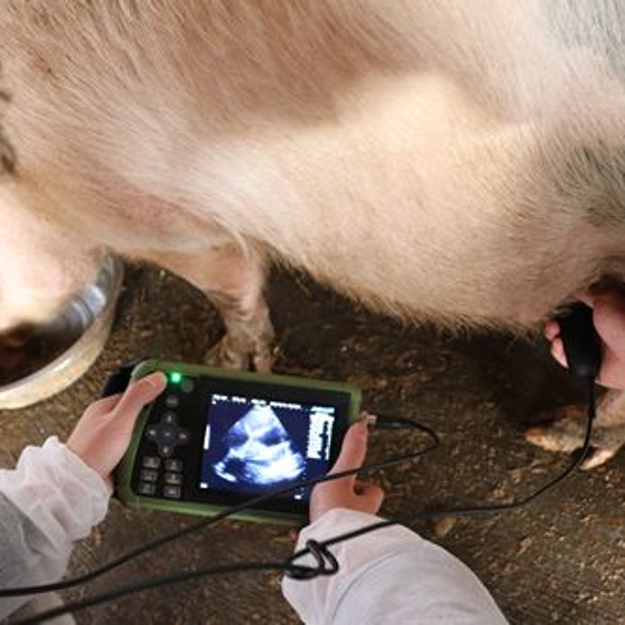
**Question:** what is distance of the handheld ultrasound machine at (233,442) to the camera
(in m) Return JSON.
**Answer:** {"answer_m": 1.083}

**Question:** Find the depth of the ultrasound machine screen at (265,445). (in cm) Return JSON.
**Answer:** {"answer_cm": 109.1}

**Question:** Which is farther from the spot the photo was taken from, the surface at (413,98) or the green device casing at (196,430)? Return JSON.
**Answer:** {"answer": "green device casing at (196,430)"}

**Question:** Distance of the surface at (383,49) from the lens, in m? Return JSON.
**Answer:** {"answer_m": 0.865}

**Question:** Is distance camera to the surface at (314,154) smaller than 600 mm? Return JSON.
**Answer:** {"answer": false}

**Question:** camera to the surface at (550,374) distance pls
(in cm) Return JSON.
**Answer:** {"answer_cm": 134.5}

